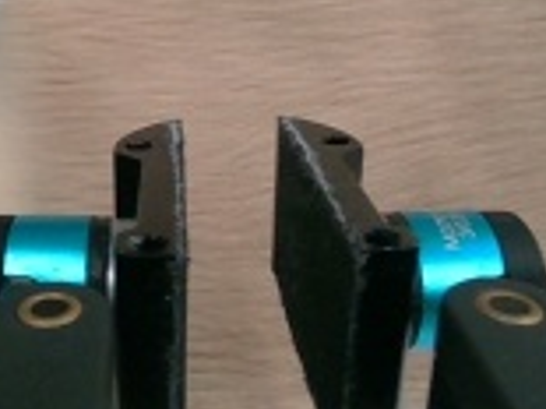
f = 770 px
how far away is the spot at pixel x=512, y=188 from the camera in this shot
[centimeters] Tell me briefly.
Somewhere near 18.6 centimetres.
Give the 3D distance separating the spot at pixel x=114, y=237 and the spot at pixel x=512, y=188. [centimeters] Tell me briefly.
Looks like 12.8 centimetres.
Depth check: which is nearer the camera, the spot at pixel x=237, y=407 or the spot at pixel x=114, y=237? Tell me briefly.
Should be the spot at pixel x=114, y=237.
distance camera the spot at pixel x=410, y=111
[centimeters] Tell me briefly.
Depth: 19.2 centimetres.
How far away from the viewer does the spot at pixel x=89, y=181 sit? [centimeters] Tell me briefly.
17.0 centimetres or so.
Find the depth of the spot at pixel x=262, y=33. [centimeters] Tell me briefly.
Estimated at 19.6 centimetres.
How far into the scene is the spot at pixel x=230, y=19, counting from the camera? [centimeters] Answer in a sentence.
The depth is 19.7 centimetres.
